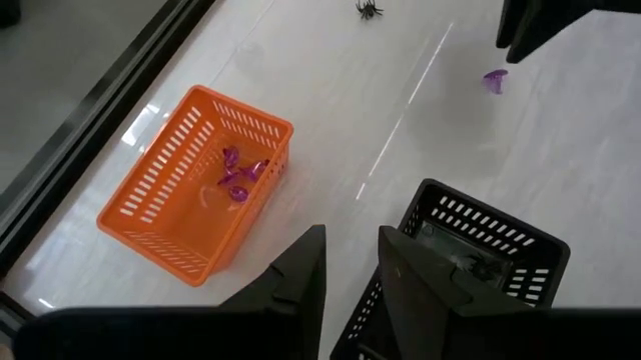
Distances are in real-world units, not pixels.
Say how far the spot at (86, 150) is from the spot at (250, 297).

Roughly 0.384 m in a straight line.

Estimate the camera's range to the spot at (143, 296).

0.302 m, roughly.

Would you say the spot at (486, 75) sits under 0.26 m away from the camera? Answer yes or no.

no

How far does the spot at (86, 150) lie from the point of view of this shot?

0.351 m from the camera.

Depth estimate for the spot at (112, 51), please.

1.594 m, roughly.

Distance of the spot at (250, 297) from the lens?

The spot at (250, 297) sits about 0.061 m away.

